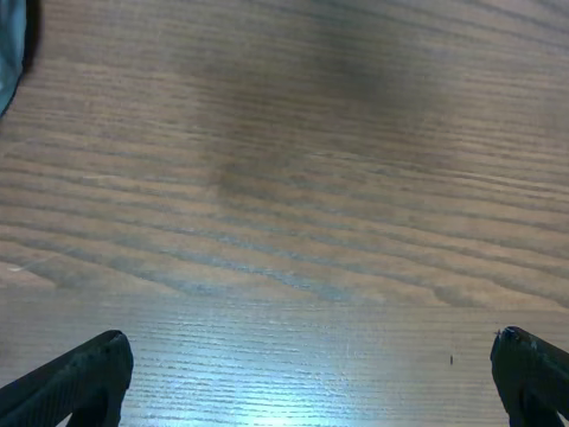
| camera range to point (385,216) (mm) | 256 |
| measured depth of point (17,184) (mm) | 246 |
| range point (56,71) to point (17,184) (mm) | 74 |
| point (387,369)–point (244,354) distance (mm) | 94 |
| depth to point (152,109) (mm) | 254 |
| point (244,354) z distance from camera (mm) | 246 |
